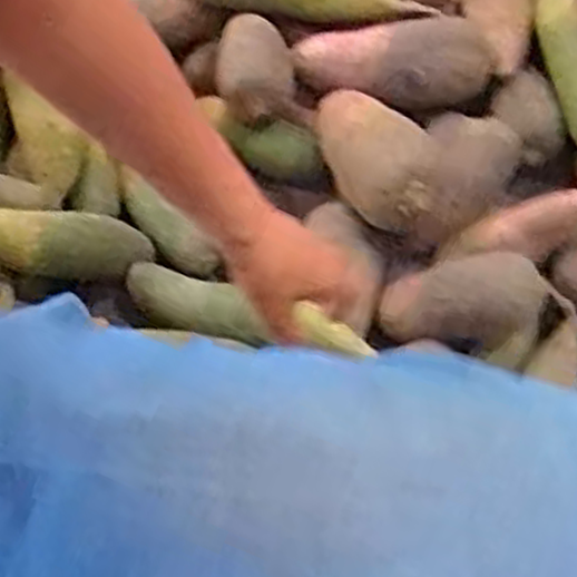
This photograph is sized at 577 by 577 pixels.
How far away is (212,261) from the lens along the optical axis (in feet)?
2.641

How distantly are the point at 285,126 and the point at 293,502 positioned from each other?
677mm

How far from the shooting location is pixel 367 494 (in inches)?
8.82

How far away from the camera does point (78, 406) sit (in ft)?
0.972

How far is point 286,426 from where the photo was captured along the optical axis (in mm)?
248

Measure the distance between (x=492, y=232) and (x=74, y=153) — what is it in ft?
1.261

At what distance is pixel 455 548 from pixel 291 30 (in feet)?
2.488

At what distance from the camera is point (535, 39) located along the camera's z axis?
89.8cm

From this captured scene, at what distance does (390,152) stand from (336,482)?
1.839 ft

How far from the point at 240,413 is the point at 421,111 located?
66.6 centimetres

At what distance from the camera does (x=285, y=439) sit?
0.244 meters

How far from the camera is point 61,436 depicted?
29.6 centimetres

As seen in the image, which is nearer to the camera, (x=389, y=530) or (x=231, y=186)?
(x=389, y=530)

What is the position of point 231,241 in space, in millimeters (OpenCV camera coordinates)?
(-33, -27, 505)

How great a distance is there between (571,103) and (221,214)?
481 millimetres

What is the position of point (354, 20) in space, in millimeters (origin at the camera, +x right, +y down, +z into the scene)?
(66, -269, 899)

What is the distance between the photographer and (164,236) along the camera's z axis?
0.828 m

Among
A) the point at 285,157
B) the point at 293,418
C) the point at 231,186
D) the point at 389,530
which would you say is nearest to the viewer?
the point at 389,530

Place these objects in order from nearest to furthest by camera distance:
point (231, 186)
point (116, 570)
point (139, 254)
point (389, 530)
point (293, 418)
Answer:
point (389, 530)
point (293, 418)
point (116, 570)
point (231, 186)
point (139, 254)

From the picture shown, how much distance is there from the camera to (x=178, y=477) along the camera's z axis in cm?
26.3

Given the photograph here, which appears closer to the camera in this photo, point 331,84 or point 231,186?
point 231,186

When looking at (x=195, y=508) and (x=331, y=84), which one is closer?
(x=195, y=508)

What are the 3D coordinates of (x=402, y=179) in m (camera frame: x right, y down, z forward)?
(0.093, -0.089, 0.733)
